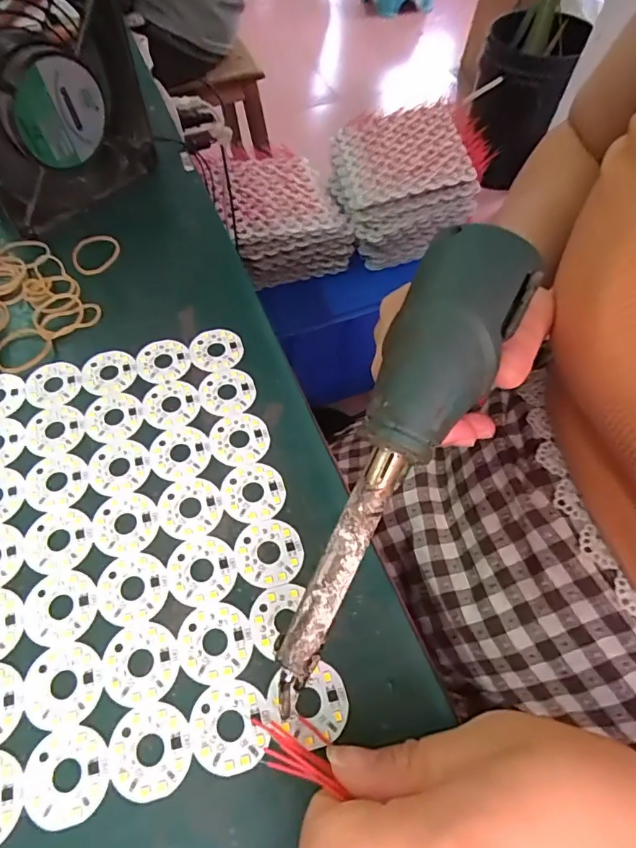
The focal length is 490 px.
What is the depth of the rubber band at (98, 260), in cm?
32.8
